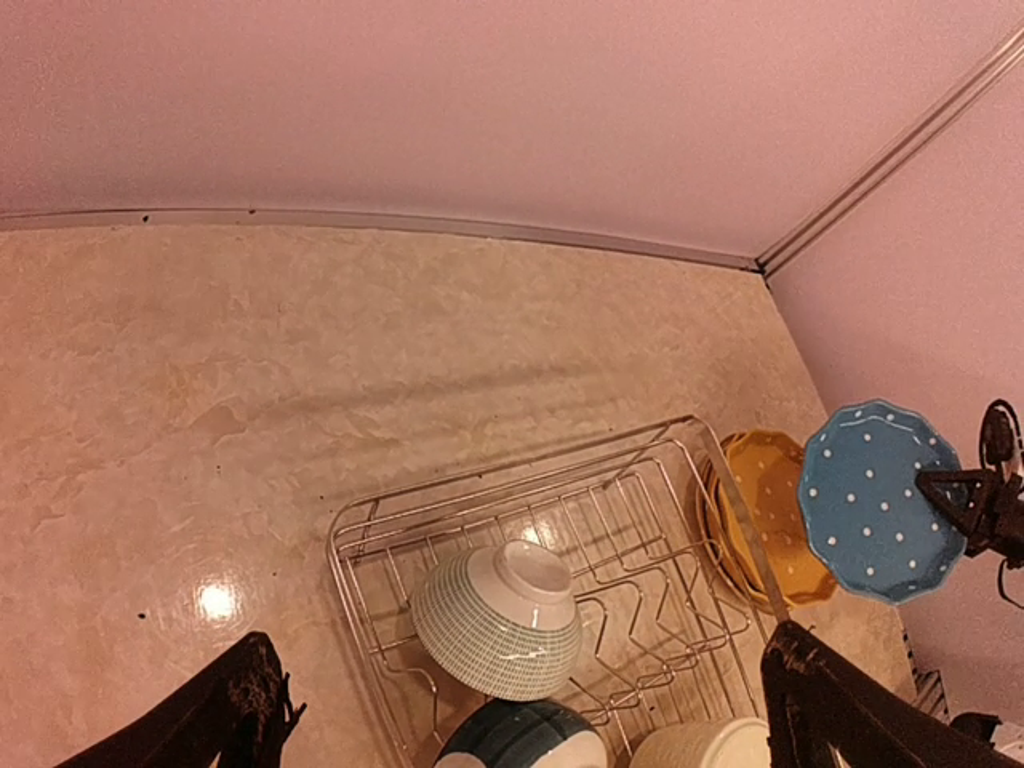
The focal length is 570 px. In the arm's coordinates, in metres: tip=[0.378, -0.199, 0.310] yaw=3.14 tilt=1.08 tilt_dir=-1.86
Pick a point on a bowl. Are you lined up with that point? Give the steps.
Bowl: pixel (496, 616)
Spot straight below the gripper: (314, 679)
Gap right in the image ≈ 0.081 m
Gap up in the image ≈ 0.038 m
Image right, in the arm's axes = (cos(yaw), sin(yaw)) = (cos(3.14), sin(3.14)) = (-1.000, 0.002)
Image up, in the arm's axes = (-sin(yaw), cos(yaw)) = (-0.002, -1.000)
Move = gap right × image right + gap up × image up = 0.081 × (-1.000, 0.002) + 0.038 × (-0.002, -1.000) = (-0.081, -0.038) m
New position = tip + move = (0.378, -0.199) + (-0.081, -0.038) = (0.297, -0.237) m
Length of the move = √((-0.081)² + (-0.038)²) = 0.089 m
Lined up (within 0.02 m)? 0.089 ≥ 0.02, so no
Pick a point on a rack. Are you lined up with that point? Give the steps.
Rack: pixel (674, 647)
Spot straight below the gripper: (314, 679)
Gap right in the image ≈ 0.305 m
Gap up in the image ≈ 0.029 m
Image right, in the arm's axes = (cos(yaw), sin(yaw)) = (cos(3.14), sin(3.14)) = (-1.000, 0.002)
Image up, in the arm's axes = (-sin(yaw), cos(yaw)) = (-0.002, -1.000)
Move = gap right × image right + gap up × image up = 0.305 × (-1.000, 0.002) + 0.029 × (-0.002, -1.000) = (-0.305, -0.028) m
New position = tip + move = (0.378, -0.199) + (-0.305, -0.028) = (0.073, -0.227) m
Length of the move = √((-0.305)² + (-0.028)²) = 0.306 m
Lined up (within 0.02 m)? 0.306 ≥ 0.02, so no
